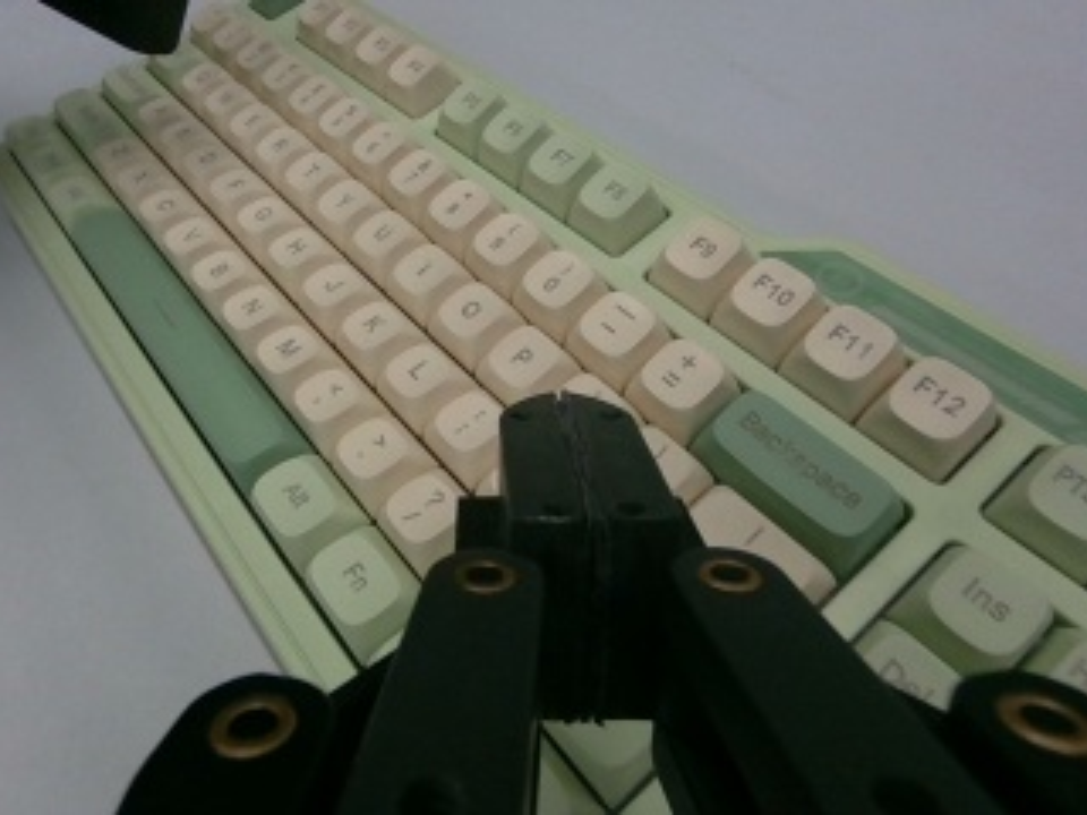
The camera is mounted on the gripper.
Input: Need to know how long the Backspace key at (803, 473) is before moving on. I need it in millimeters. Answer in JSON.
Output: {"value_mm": 36}
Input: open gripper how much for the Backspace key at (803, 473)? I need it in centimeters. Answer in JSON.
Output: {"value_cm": 1.7}
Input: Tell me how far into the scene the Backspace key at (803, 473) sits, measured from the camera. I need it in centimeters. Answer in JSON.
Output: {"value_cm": 13.3}
